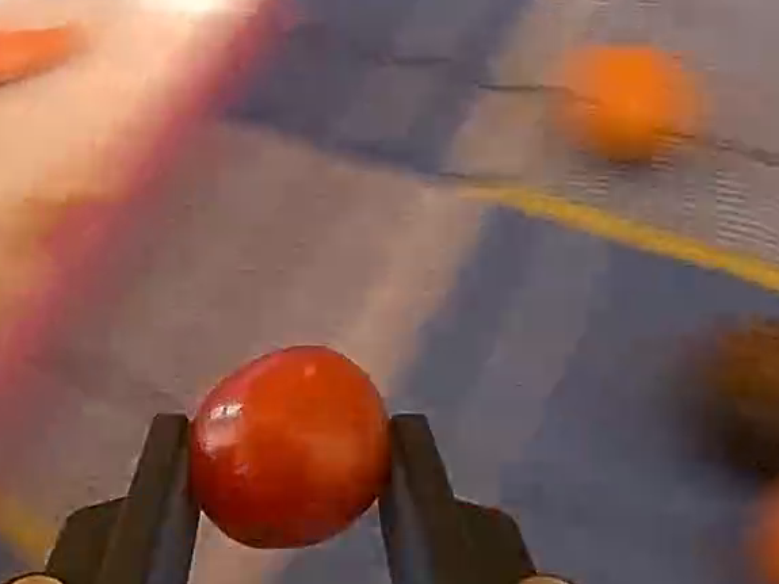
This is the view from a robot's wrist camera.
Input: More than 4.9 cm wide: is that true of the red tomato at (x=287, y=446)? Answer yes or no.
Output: No
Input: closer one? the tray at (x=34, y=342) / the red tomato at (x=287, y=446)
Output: red tomato
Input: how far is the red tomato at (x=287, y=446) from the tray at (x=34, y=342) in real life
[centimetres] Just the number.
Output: 14.2
